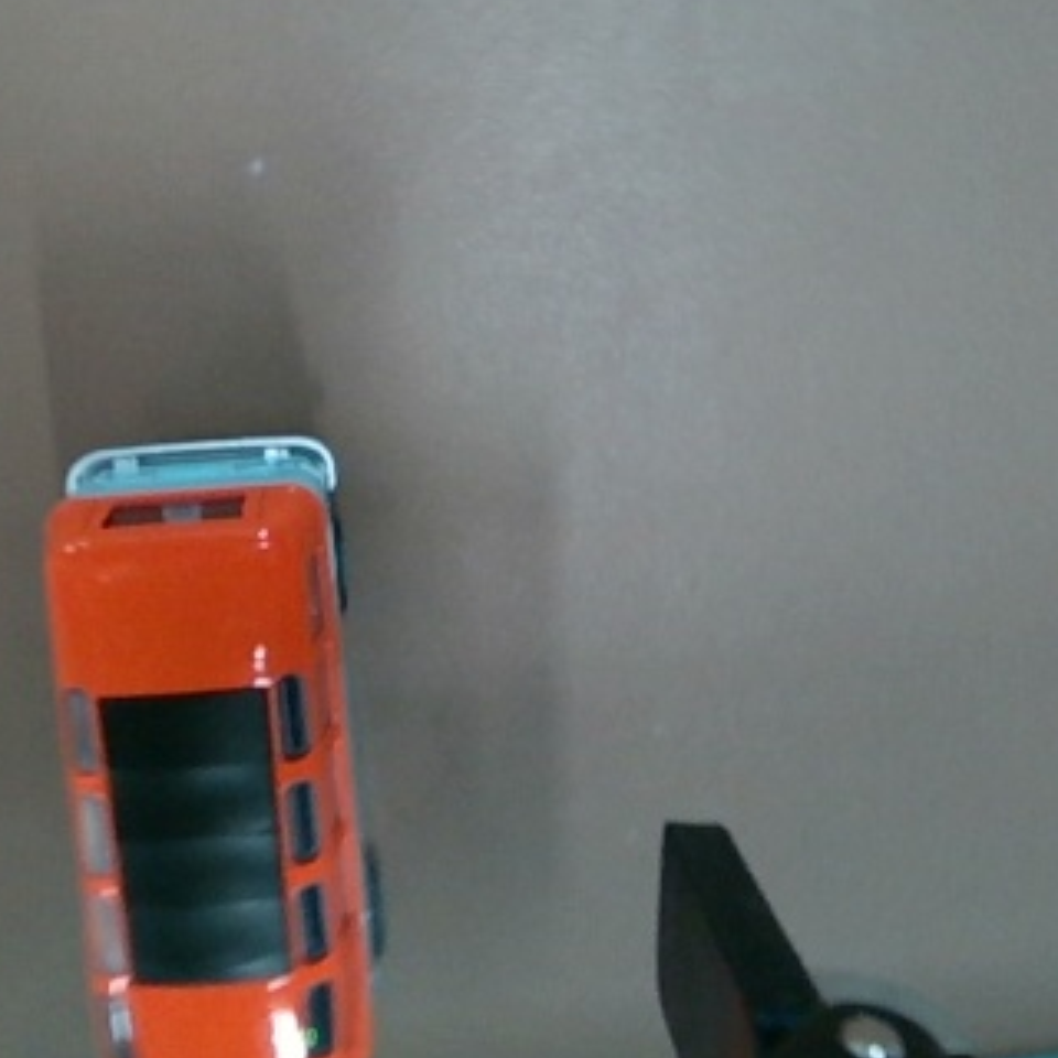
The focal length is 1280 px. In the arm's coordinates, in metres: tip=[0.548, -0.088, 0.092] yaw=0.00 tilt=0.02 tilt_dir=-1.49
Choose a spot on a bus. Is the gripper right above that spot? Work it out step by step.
Bus: at (216, 805)
Spot straight below the gripper: (309, 740)
Offset right in the picture: about -0.015 m
Offset up in the picture: about -0.009 m
Picture right, in the arm's axes = (cos(yaw), sin(yaw)) = (cos(0.00), sin(0.00)) = (1.000, 0.000)
Picture up, in the arm's axes = (-sin(yaw), cos(yaw)) = (0.000, 1.000)
Move = offset right * picture right + offset up * picture up = -0.015 * (1.000, 0.000) + (-0.009) * (0.000, 1.000) = (-0.015, -0.009) m
Goal = tip + move = (0.548, -0.088) + (-0.015, -0.009) = (0.533, -0.097) m
Distance to move = sqrt((-0.015)^2 + (-0.009)^2) = 0.017 m
Lined up (within 0.02 m)? 0.017 < 0.02, so yes
